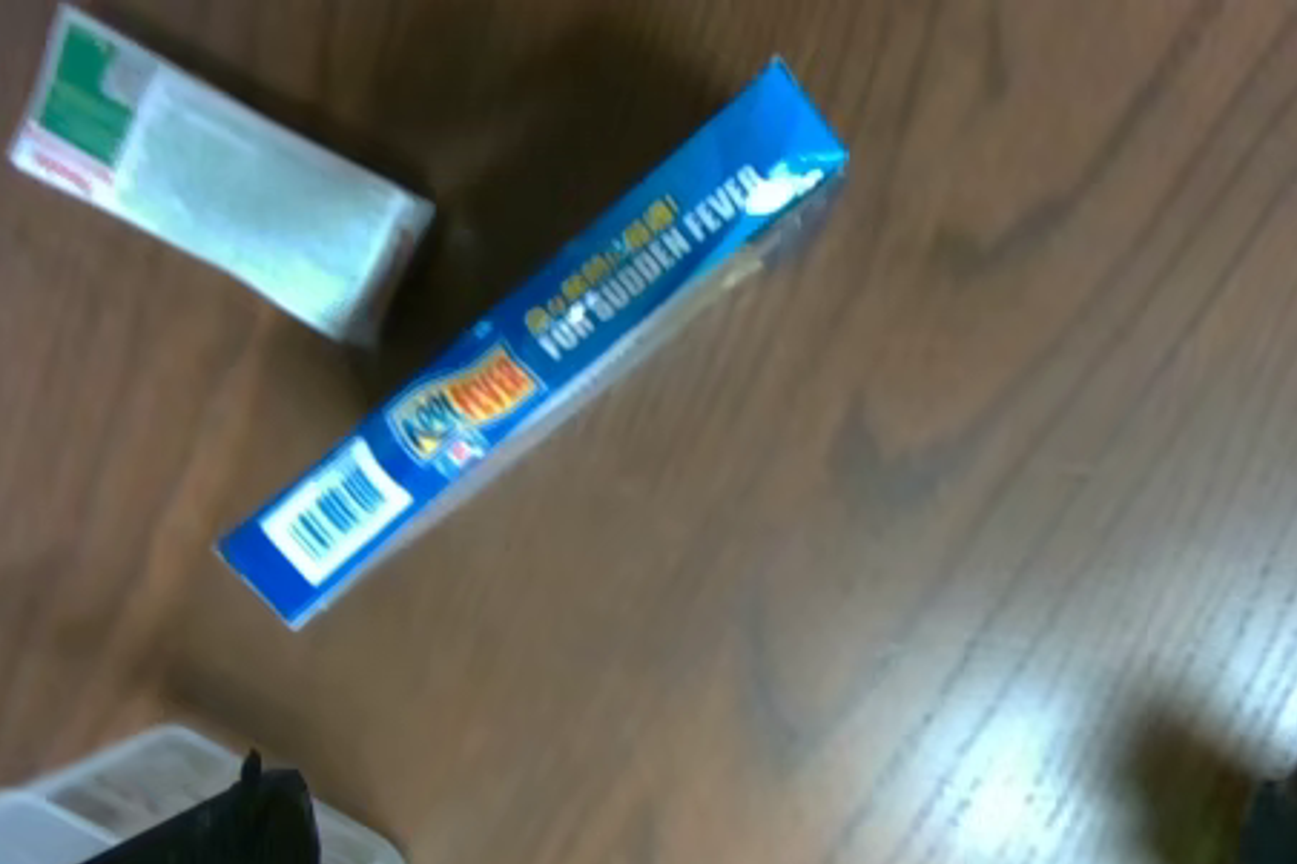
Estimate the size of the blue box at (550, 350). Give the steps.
Physical size ≈ 16.6 cm
Edges: (266, 597), (818, 117)
Size in pixels = √((818 − 266)² + (597 − 117)²) = 732 px
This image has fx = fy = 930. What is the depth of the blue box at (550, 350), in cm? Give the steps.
Depth = focal length × physical size / size in pixels = 930 × 16.6 / 732 = 21.1 cm
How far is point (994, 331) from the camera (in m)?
0.29
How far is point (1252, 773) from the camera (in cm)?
30.4
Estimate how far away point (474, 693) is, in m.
0.33
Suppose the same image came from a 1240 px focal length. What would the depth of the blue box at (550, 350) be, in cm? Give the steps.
Depth = focal length × physical size / size in pixels = 1240 × 16.6 / 732 = 28.1 cm
